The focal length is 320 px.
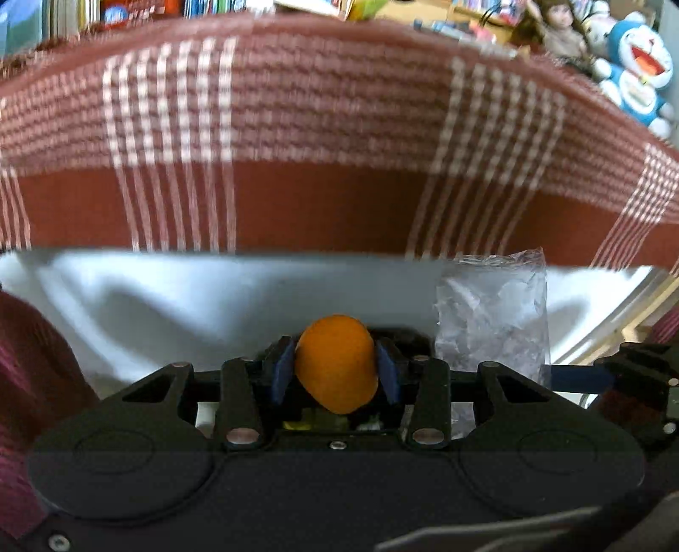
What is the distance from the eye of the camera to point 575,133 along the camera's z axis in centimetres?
15.9

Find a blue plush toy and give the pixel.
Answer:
(641, 72)

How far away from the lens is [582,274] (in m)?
0.349

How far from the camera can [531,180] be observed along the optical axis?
18.8 cm

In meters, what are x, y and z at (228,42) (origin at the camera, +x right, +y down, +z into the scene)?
(-0.059, -0.122, 0.133)

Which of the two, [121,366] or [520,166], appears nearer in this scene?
[520,166]

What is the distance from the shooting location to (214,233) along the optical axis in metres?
0.209

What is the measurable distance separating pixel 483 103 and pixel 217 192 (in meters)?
0.172

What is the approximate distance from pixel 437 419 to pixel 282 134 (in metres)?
0.159

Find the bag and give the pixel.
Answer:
(492, 323)

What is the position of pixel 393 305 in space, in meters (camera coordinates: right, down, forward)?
(0.066, 0.045, 0.369)

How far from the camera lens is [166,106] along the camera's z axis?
0.144 meters

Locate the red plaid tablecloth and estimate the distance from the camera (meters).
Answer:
[340,128], 0.165 meters

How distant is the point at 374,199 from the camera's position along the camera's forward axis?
0.200m

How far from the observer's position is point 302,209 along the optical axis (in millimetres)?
203

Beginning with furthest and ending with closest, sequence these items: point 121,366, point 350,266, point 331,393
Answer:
point 121,366 > point 350,266 > point 331,393

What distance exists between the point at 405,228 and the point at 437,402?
16.0 centimetres

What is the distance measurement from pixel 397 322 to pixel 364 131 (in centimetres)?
27.6

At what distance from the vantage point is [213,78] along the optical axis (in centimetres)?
13.9

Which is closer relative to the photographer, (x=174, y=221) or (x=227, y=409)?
(x=227, y=409)
